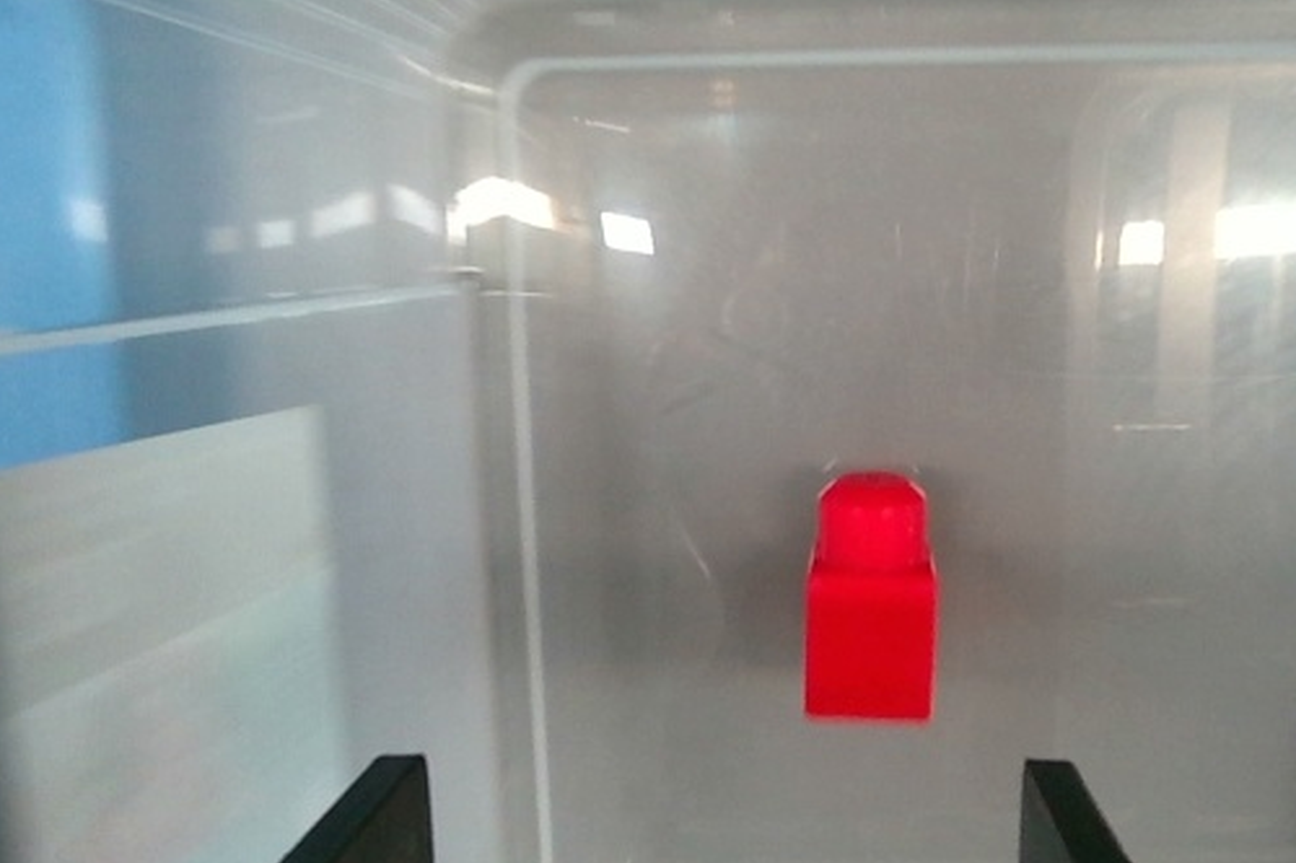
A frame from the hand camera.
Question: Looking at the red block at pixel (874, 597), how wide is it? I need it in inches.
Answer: The red block at pixel (874, 597): about 1.2 in.

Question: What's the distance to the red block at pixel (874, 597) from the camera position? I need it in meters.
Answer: That's 0.233 m.

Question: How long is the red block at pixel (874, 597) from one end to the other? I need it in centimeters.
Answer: Around 6.1 cm long.

